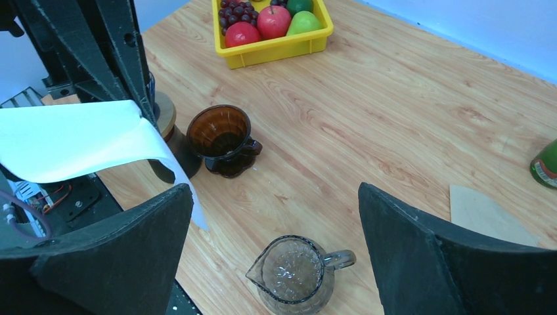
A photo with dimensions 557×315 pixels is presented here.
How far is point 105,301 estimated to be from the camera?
0.247 ft

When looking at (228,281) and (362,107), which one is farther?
(362,107)

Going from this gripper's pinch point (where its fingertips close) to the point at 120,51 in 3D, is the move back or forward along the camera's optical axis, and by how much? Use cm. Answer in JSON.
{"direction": "forward", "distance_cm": 4.6}

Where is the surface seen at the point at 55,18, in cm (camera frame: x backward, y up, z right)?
(-16.7, 8.2, -13.2)

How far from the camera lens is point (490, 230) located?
0.404 m

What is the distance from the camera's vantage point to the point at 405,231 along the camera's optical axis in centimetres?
9.4

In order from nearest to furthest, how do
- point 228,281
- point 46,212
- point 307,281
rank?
point 307,281 → point 228,281 → point 46,212

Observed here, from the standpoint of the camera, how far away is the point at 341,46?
628 mm

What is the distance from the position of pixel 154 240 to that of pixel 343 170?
41.1 centimetres

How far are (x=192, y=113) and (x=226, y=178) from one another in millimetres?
173

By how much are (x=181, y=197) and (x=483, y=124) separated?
21.85 inches

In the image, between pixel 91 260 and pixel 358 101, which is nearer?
pixel 91 260

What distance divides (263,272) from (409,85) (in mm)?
451

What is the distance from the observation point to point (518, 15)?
511 mm

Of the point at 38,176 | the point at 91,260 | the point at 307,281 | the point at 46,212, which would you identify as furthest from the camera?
the point at 46,212

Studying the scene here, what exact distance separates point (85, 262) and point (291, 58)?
61.5cm

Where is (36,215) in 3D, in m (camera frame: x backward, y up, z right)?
(-0.490, -0.105, -0.421)

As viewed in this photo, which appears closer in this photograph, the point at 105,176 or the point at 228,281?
the point at 228,281

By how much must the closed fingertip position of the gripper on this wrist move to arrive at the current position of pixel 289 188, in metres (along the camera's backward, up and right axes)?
(-0.329, -0.036, 0.029)

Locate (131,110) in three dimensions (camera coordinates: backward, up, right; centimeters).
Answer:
(-19.3, 3.1, -10.0)

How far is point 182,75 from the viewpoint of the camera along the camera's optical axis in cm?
64.0

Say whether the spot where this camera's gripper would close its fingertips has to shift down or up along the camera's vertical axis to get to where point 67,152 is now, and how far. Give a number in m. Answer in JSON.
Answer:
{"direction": "up", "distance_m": 0.020}

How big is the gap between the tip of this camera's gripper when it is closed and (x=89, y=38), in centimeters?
15.0

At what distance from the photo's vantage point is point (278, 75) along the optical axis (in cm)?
60.6

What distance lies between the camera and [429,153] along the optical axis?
1.574 feet

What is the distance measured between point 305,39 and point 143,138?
0.484 meters

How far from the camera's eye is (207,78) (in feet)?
2.054
